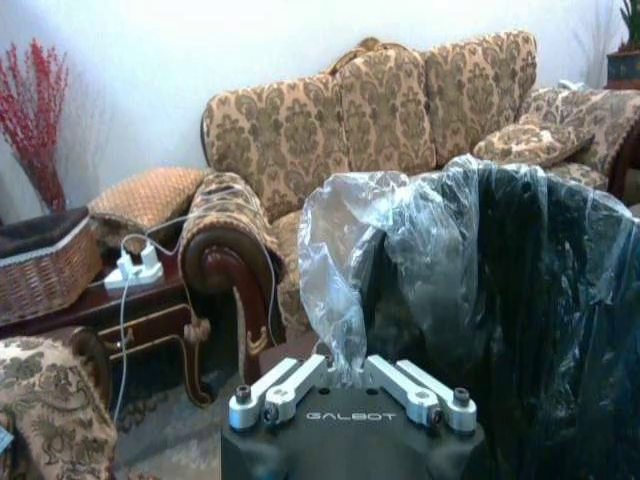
How far is point (574, 40) from me, looking through this camera?
a. 3.90 m
b. 2.39 m
Answer:
b.
Depth of point (34, 28) from the viewer?
a. 0.16 m
b. 0.34 m
c. 0.73 m
d. 1.57 m
Answer:
d.
Tell me the distance between the camera and point (60, 88).
a. 1.65 m
b. 3.32 m
Answer:
a.
Could you check if point (40, 120) is closer to the camera than 0.98 m?
a. No
b. Yes
Answer:
a.
What's the depth to point (155, 414)?
a. 1.46 m
b. 2.42 m
Answer:
a.
What's the distance to point (384, 90) from the camera position?
a. 1.80 m
b. 0.82 m
c. 0.38 m
Answer:
a.
Tell me how far into the scene point (128, 243) sits, measured from the camera.
a. 0.39 m
b. 0.88 m
c. 1.32 m
d. 0.59 m
Answer:
c.
